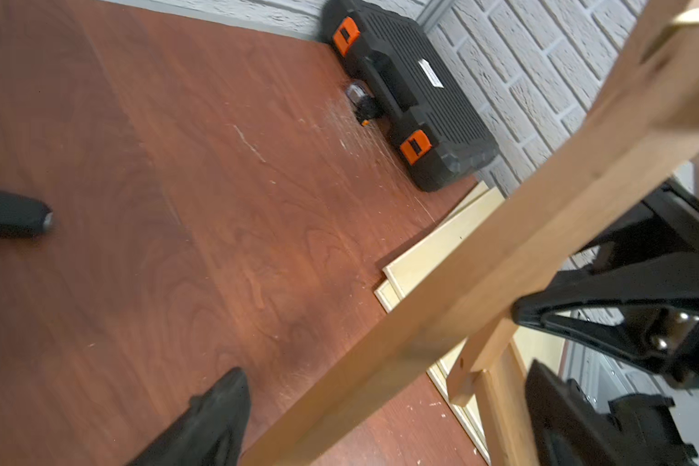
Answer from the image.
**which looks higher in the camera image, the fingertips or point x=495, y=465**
The fingertips.

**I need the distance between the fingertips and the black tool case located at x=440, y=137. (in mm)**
439 millimeters.

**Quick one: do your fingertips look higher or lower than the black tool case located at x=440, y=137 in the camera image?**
Lower.

